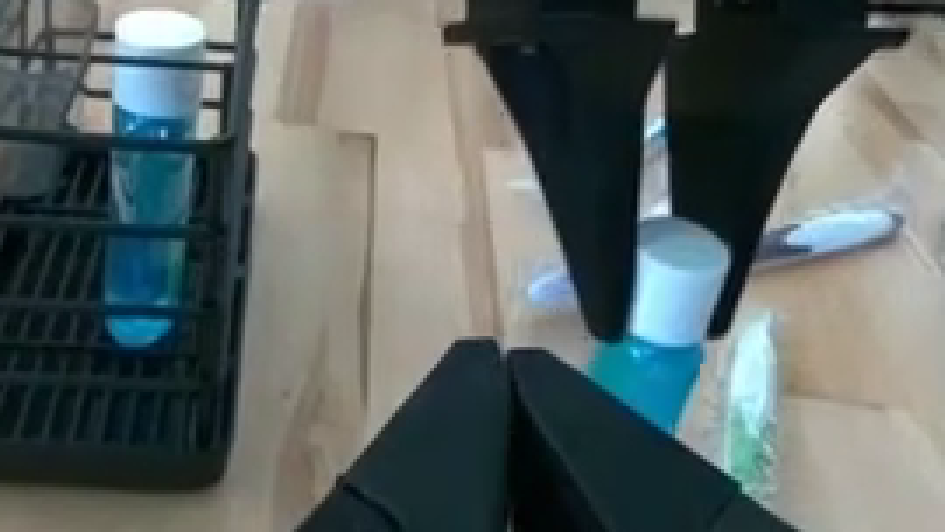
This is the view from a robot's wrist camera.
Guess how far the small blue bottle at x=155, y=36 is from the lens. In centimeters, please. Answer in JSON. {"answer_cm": 30.5}
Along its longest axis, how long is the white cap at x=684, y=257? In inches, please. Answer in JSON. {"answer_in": 1.1}
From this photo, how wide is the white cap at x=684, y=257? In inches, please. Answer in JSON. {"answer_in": 0.7}
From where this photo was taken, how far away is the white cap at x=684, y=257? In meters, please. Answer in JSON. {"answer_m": 0.254}
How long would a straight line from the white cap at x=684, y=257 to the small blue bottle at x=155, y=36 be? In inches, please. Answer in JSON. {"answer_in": 5.9}
